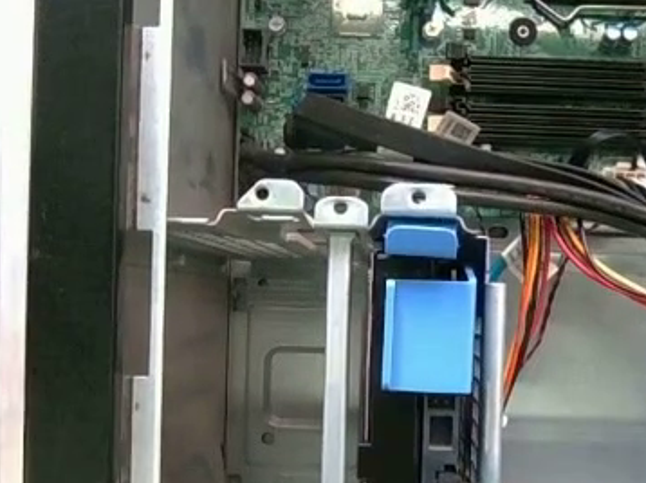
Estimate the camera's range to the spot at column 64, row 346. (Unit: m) 0.154 m, roughly.
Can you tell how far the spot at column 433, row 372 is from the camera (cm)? The depth is 16.0 cm.
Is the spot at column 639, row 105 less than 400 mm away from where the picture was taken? yes
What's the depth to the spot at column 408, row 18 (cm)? I'd say 31.3 cm.
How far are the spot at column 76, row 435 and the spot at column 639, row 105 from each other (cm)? It's about 25.1 cm.
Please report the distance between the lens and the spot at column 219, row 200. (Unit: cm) I'd say 29.1 cm.
